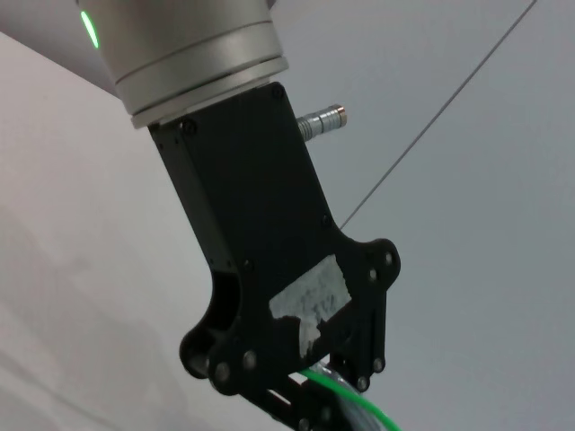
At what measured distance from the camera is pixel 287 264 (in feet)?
0.640

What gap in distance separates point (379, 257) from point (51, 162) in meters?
0.324

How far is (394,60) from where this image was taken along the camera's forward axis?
0.540m

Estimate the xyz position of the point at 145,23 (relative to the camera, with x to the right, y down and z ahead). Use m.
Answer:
(-0.044, -0.058, 0.164)

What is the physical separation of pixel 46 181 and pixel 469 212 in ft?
1.103

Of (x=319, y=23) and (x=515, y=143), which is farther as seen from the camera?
(x=319, y=23)

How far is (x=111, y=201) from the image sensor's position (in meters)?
0.455

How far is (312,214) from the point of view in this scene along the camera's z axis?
199 mm

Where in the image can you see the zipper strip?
(348, 391)

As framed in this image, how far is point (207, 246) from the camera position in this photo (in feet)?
0.630

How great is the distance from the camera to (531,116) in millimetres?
440

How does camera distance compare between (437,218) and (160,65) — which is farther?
(437,218)

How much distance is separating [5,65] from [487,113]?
1.446 feet

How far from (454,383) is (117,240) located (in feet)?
0.955

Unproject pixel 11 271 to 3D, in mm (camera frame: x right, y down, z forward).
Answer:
(-169, 33, 329)

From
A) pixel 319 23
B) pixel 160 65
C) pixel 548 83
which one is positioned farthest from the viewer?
pixel 319 23

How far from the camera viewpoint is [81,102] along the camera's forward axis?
22.15 inches

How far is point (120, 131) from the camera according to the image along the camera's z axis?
0.570 m
